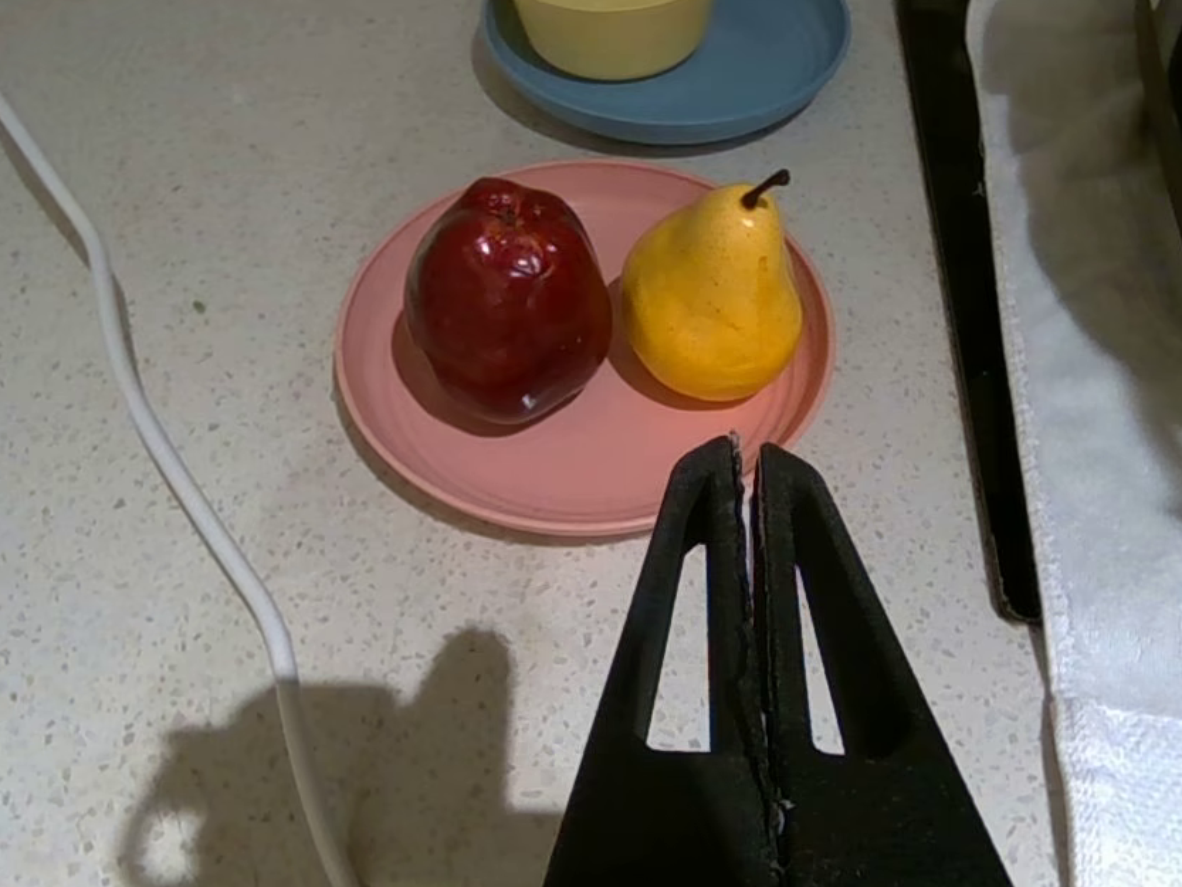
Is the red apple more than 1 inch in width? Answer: yes
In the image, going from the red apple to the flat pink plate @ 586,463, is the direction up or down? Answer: down
